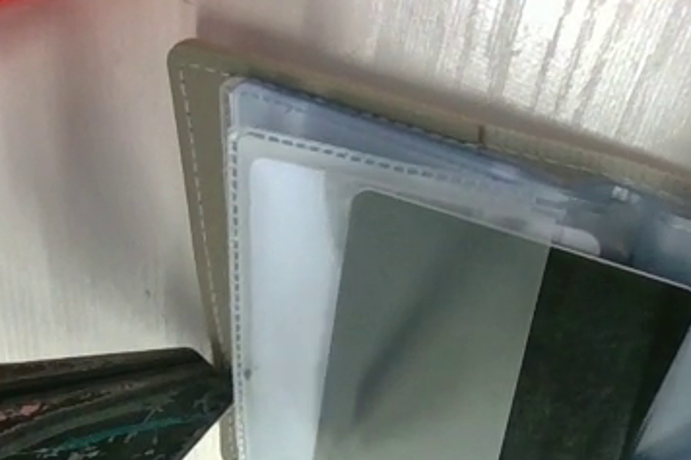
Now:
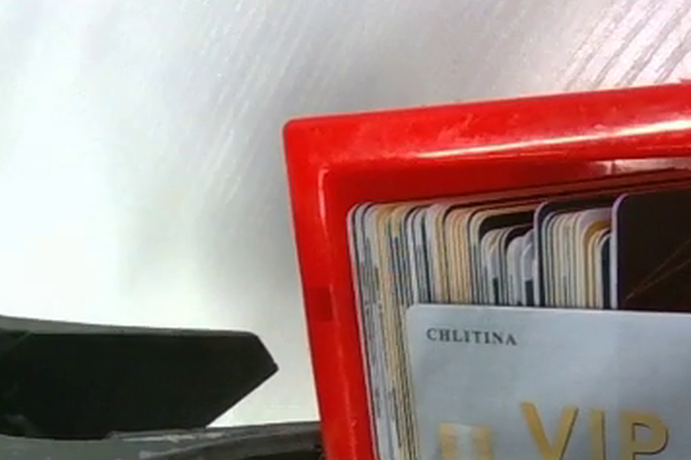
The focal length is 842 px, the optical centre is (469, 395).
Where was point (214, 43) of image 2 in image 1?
out of view
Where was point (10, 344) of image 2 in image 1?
out of view
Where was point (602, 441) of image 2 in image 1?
out of view
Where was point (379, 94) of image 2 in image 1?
out of view
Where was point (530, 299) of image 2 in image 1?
out of view
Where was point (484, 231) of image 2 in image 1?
out of view
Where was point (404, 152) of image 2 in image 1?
out of view
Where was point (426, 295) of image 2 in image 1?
out of view
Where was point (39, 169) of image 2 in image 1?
out of view
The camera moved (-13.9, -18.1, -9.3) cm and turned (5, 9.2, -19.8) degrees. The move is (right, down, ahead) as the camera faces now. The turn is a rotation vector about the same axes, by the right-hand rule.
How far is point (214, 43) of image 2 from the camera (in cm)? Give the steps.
Match in image 1: out of view, so can't triangulate
Depth ≈ 25.1 cm
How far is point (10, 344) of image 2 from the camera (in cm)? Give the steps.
Match in image 1: out of view, so can't triangulate
Depth ≈ 19.7 cm
